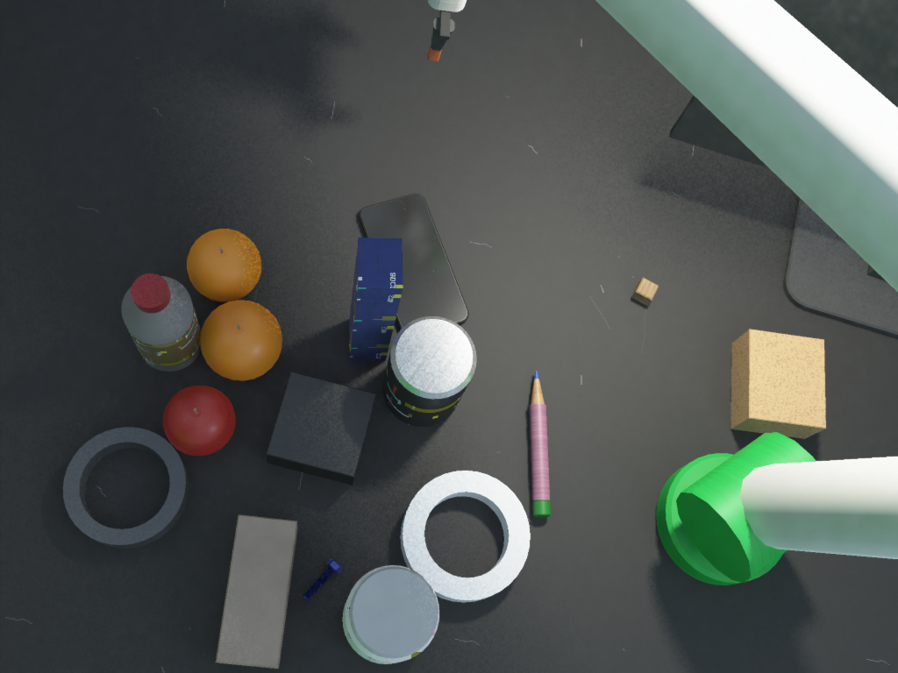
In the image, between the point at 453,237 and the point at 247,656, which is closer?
the point at 247,656

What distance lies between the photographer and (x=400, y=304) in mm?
1002

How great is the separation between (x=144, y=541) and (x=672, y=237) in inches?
23.34

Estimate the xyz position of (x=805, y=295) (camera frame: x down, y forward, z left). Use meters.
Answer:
(-0.041, 1.059, -0.363)

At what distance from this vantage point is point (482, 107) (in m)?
1.092

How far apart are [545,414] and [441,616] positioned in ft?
0.681

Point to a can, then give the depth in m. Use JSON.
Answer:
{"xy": [428, 371], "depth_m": 0.878}

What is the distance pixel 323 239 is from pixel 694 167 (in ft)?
1.315

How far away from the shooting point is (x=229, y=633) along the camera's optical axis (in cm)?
85.0

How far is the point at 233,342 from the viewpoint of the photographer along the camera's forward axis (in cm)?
91.0

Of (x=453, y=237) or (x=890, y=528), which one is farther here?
(x=453, y=237)

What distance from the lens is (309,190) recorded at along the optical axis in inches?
40.82

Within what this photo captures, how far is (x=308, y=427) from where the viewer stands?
92.0 centimetres

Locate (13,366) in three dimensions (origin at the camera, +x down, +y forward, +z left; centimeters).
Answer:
(2.7, 94.5, 39.5)

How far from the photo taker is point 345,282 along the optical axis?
39.81 inches

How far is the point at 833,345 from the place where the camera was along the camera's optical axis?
3.467ft

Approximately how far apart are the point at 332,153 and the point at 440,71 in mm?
152

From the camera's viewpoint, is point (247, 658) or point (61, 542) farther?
point (61, 542)
